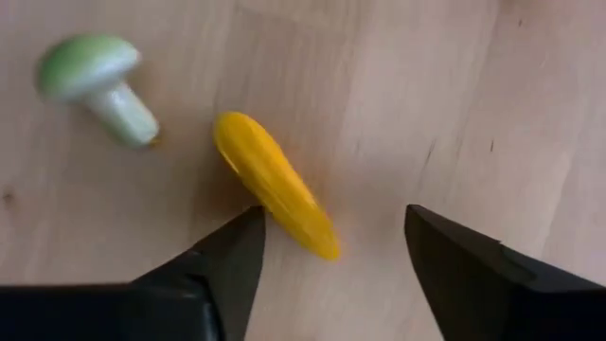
**How far is the spot at column 529, row 26 beyond the spot at column 69, row 53 as seen from the camera? Reply in plain English.**
About 31mm further away.

**What's the distance from my viewpoint to the spot at column 569, row 44? Reply in plain English.**
Its depth is about 117mm.

**Judging from the image, how far is the spot at column 69, row 53 from the spot at column 496, row 152? Reply in plain English.**
148mm or so.

**Estimate the distance from the camera to the spot at column 213, row 134. Reply in plain English.**
Around 104mm.

**Tell me the distance between the camera and the spot at column 176, row 207. Reply in plain English.**
Around 113mm.

